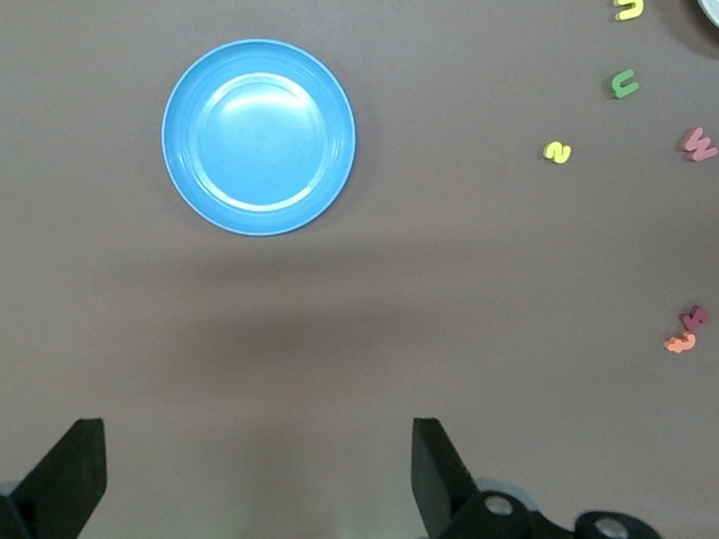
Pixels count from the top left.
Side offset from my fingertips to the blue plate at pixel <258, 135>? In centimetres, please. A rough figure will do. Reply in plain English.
3 cm left or so.
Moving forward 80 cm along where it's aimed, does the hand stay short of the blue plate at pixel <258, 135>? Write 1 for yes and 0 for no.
0
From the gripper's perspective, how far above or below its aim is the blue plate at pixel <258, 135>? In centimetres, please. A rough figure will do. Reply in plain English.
That's 13 cm up, gripper frame.
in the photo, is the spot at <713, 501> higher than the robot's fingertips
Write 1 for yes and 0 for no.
0.
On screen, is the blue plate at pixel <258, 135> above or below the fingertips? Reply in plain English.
In the picture, the blue plate at pixel <258, 135> is above the fingertips.
